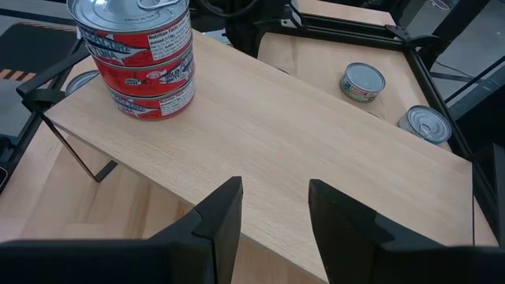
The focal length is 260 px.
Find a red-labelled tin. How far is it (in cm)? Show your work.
Position in the image: (151, 81)
Opposite edges: (103, 79), (194, 69)
Size in the image = √((194 - 103)² + (79 - 69)²) = 92 px
True size ≈ 7.6 cm
Distance = focal length × true size / size in the image = 260 × 7.6 / 92 = 21.5 cm
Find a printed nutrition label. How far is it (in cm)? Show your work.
Position in the image: (169, 40)
Opposite edges: (167, 29), (179, 49)
Size in the image = √((179 - 167)² + (49 - 29)²) = 23 px
True size ≈ 1.8 cm
Distance = focal length × true size / size in the image = 260 × 1.8 / 23 = 20.3 cm
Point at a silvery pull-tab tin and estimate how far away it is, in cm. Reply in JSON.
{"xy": [421, 121], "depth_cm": 48.1}
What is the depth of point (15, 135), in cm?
38.1
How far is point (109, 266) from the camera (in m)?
0.035
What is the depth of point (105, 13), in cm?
17.8
